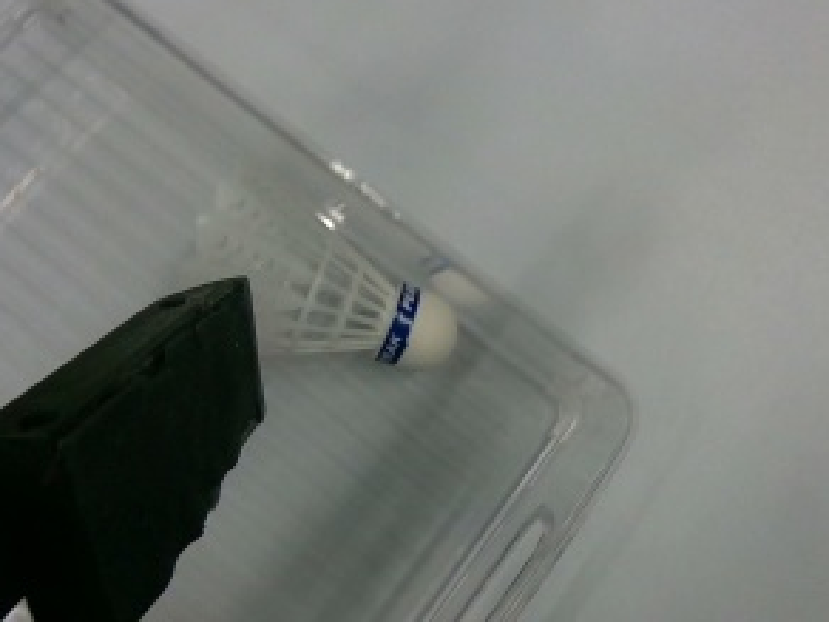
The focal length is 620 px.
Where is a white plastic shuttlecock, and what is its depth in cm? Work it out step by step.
Pixel: (330, 308)
Edges: (196, 223), (420, 368)
Apparent span = √((420 − 196)² + (368 − 223)²) = 267 px
Actual span ≈ 9.4 cm
Distance = focal length × actual span ÷ apparent span = 620 × 9.4 ÷ 267 = 21.8 cm
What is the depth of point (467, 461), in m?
0.204
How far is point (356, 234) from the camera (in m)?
0.218
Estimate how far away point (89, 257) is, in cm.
21.1
